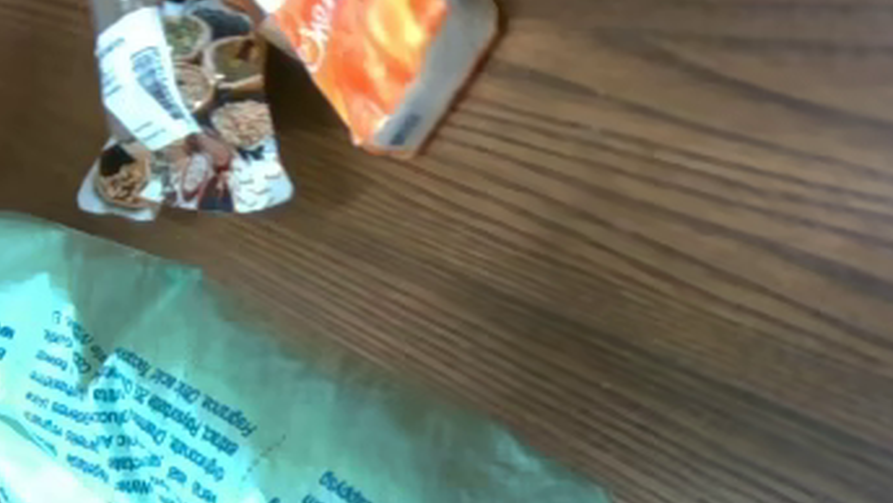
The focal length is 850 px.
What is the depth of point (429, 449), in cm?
8.1
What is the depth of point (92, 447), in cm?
9.6
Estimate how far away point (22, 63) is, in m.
0.432
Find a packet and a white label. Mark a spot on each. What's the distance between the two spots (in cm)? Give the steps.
Packet: at (258, 501), depth ≈ 8.1 cm
White label: at (136, 60), depth ≈ 25.6 cm
Difference across the image ≈ 12.6 cm
Depth difference = 25.6 - 8.1 = 17.5 cm
Straight-line distance = √(difference across the image² + depth difference²) = √(12.6² + 17.5²) = 21.6 cm
